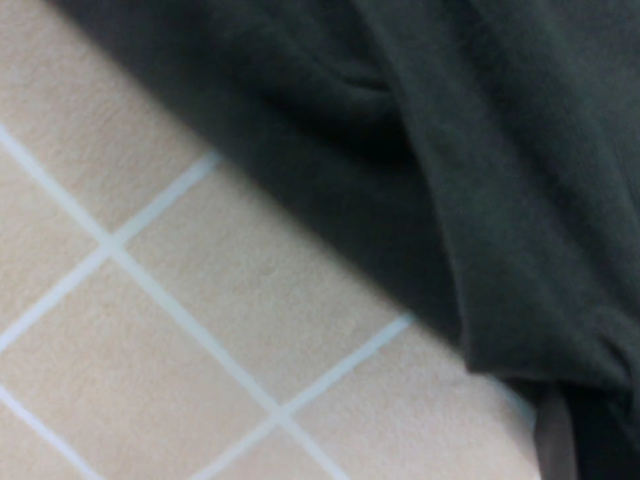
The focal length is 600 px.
distance camera to the spot at pixel x=416, y=427: 127mm
lens-to-spot at pixel x=233, y=401 distance: 129mm
depth to the spot at pixel x=171, y=73: 115mm
